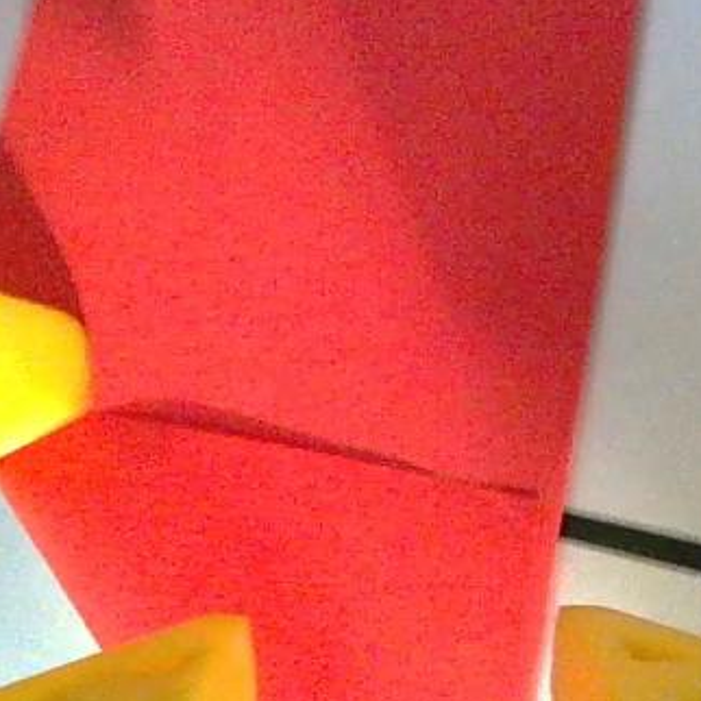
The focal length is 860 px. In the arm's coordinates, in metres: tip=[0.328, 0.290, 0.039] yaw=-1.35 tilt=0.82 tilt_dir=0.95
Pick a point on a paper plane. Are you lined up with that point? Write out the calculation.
Paper plane: pixel (338, 201)
Where the gripper would land, going straight down: (512, 616)
Gap right in the picture ≈ -0.025 m
Gap up in the picture ≈ 0.060 m
Picture right, in the arm's axes = (cos(yaw), sin(yaw)) = (cos(-1.35), sin(-1.35)) = (0.219, -0.976)
Picture up, in the arm's axes = (-sin(yaw), cos(yaw)) = (0.976, 0.219)
Move = gap right · picture right + gap up · picture up = -0.025 · (0.219, -0.976) + 0.060 · (0.976, 0.219) = (0.053, 0.038) m
New position = tip + move = (0.328, 0.290) + (0.053, 0.038) = (0.381, 0.328) m
Distance to move = √(0.053² + 0.038²) = 0.065 m
Lined up (within 0.02 m)? 0.065 ≥ 0.02, so no
